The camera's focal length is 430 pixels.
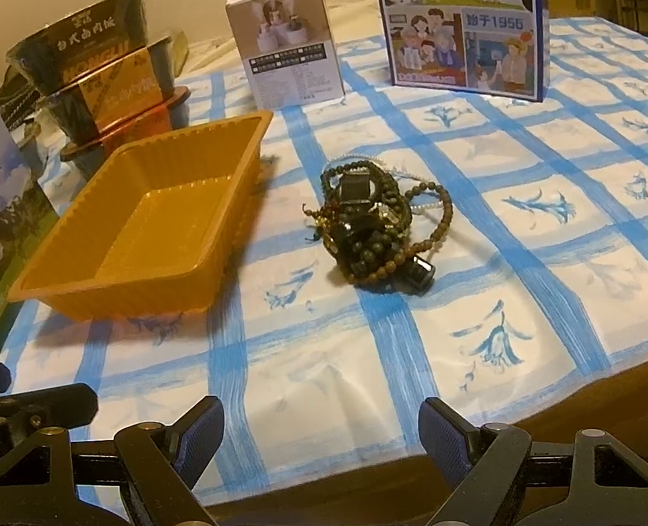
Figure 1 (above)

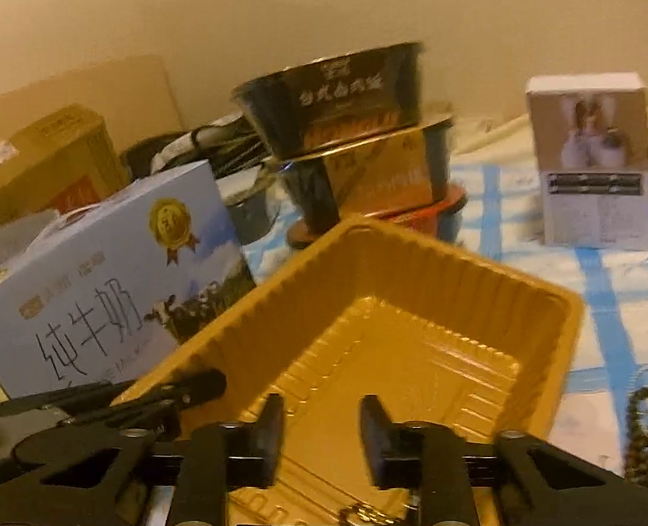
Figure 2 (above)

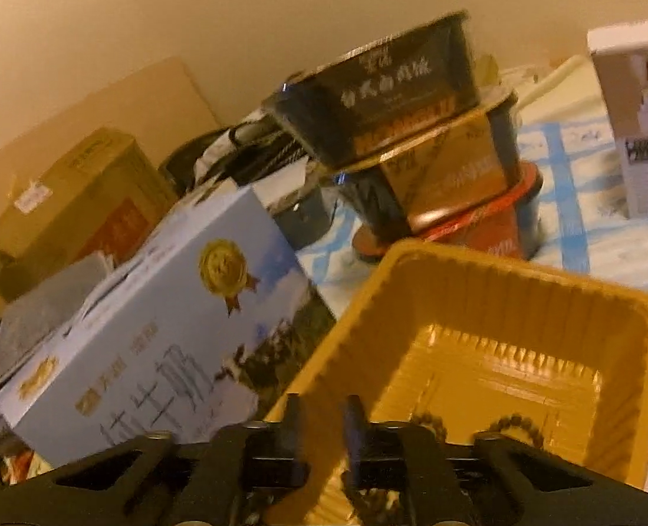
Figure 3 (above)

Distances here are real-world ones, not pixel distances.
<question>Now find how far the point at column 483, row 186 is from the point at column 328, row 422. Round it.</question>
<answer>25 cm</answer>
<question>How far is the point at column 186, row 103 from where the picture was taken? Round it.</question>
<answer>137 cm</answer>
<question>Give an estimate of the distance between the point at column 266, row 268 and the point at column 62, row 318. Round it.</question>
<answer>26 cm</answer>
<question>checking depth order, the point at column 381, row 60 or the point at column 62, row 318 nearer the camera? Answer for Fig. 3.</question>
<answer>the point at column 381, row 60</answer>
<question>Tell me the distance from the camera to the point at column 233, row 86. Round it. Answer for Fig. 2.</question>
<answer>136 cm</answer>
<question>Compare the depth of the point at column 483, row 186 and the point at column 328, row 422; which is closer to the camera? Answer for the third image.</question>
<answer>the point at column 328, row 422</answer>
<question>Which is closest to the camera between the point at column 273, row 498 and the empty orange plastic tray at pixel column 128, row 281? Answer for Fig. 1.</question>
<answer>the point at column 273, row 498</answer>
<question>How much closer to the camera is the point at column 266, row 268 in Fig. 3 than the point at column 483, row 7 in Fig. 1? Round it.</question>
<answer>9 cm</answer>
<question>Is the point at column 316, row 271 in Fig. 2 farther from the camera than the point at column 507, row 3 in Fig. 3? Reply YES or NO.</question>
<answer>NO</answer>
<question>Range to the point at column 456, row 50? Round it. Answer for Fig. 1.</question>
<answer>54 cm</answer>
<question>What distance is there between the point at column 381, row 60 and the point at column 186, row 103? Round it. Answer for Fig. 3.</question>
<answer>122 cm</answer>
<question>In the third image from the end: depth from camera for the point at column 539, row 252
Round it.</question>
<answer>31 cm</answer>
